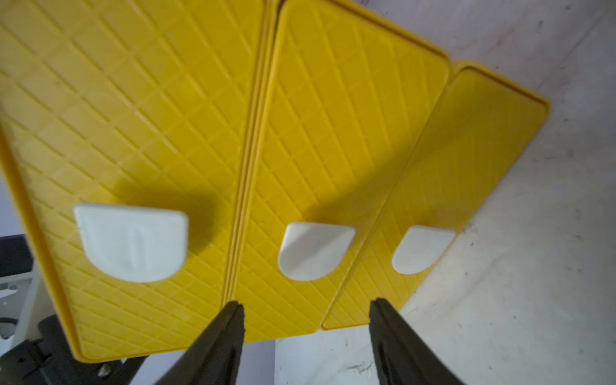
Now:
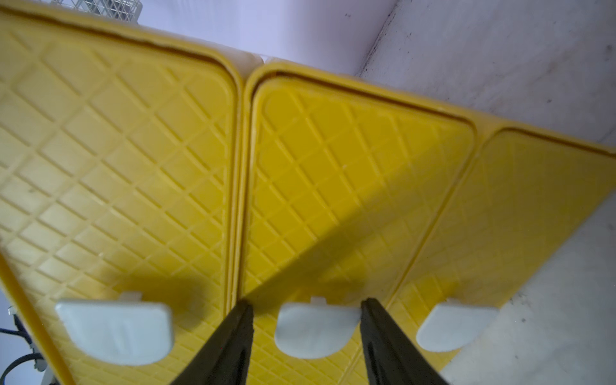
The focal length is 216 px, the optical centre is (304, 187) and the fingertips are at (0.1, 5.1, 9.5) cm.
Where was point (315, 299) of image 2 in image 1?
[316, 221]
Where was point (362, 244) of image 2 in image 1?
[357, 168]
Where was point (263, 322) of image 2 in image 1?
[265, 250]
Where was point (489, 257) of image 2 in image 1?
[451, 185]
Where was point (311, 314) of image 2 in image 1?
[313, 233]
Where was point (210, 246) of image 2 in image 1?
[226, 159]
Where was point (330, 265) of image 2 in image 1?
[329, 190]
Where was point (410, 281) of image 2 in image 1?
[389, 210]
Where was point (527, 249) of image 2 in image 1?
[478, 179]
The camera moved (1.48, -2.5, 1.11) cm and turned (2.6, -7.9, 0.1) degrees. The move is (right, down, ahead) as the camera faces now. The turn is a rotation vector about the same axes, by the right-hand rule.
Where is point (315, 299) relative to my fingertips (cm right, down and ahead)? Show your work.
Match in image 1: (316, 221)
Lens distortion: small
Without the rotation = (316, 221) rotated by (-2.6, 7.9, -0.1) degrees = (347, 232)
Shift in y = 232 - 299 = -67 px
Pixels from centre = 232 - 187 = 45 px
Depth = (focal length * move down - pixels from centre * move ahead) / shift = (216 * (-2.5) - 45 * 1.11) / (-67) = (-540 - 49.95) / (-67) = -589.95 / (-67) = 8.8 cm
Right of the camera: about 0.5 cm
Down from the camera: about 4.2 cm
From the fingertips = (right, down, depth) - fingertips = (0.5, 4.2, 8.8) - (0.1, 5.1, 9.5) = (0.4, -0.9, -0.7) cm
Between the fingers? maybe
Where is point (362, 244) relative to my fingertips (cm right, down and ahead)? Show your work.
Match in image 1: (357, 168)
Lens distortion: small, but non-square pixels can throw off triangulation
Depth by eye: about 8.0 cm
Right of the camera = (x - centre x) * depth / focal length = (362 - 304) * 8.0 / 216 = 2.1 cm
Down from the camera = (y - centre y) * depth / focal length = (244 - 187) * 8.0 / 216 = 2.1 cm
From the fingertips = (right, down, depth) - fingertips = (2.1, 2.1, 8.0) - (0.1, 5.1, 9.5) = (2.0, -3.0, -1.5) cm
Between the fingers? no
